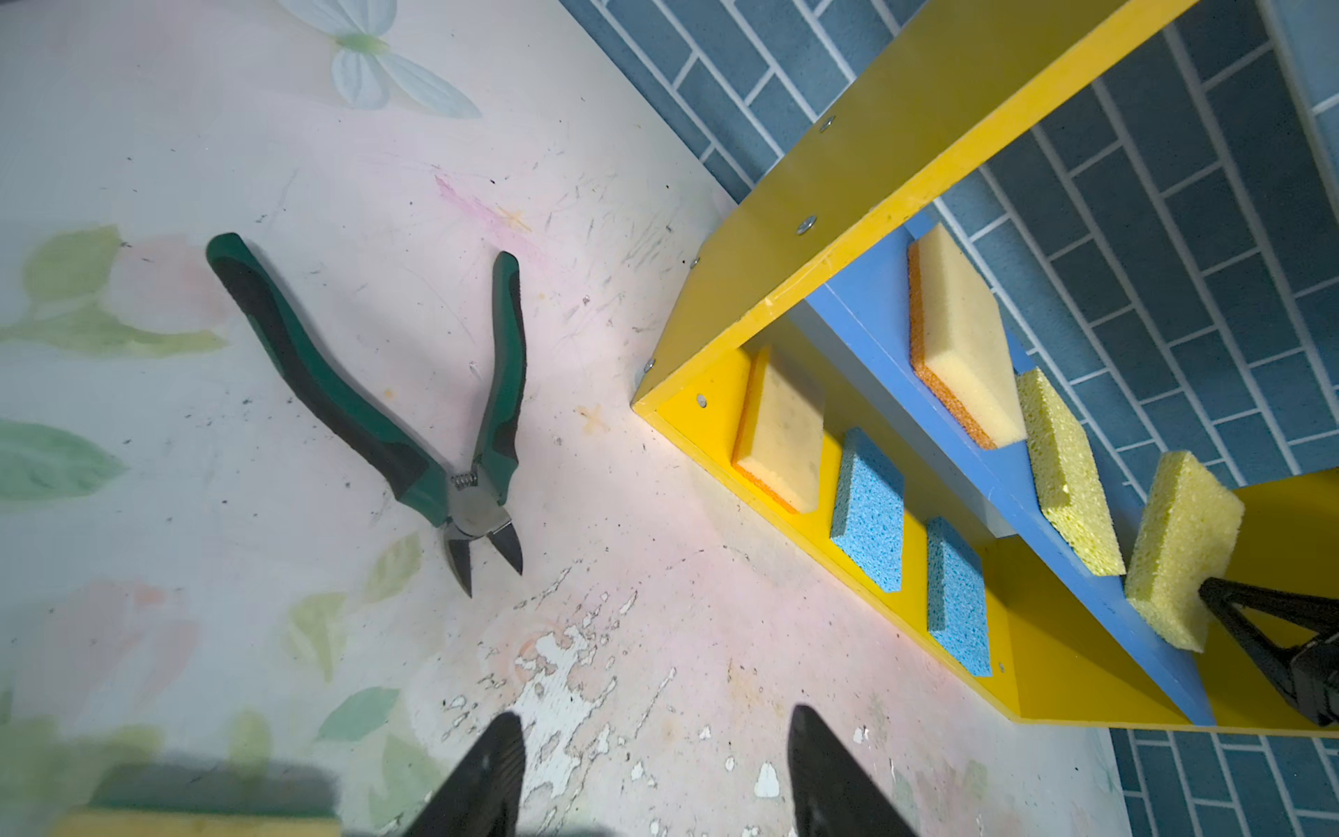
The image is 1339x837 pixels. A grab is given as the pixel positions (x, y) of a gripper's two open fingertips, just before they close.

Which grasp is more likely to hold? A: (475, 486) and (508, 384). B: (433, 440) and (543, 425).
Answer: B

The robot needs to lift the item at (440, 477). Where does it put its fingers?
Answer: [[454, 425], [533, 468]]

